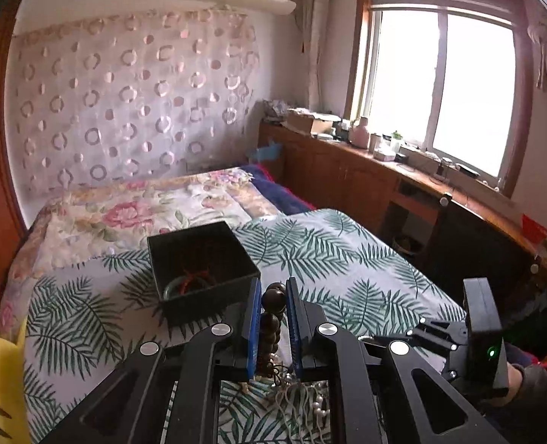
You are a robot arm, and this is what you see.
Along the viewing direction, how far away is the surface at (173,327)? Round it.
About 10in.

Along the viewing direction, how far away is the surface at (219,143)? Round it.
About 82in.

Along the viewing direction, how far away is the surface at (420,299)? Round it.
About 13in.

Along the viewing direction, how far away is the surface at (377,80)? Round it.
About 64in.

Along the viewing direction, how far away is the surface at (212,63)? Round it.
About 65in.

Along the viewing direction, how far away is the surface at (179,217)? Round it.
About 39in.

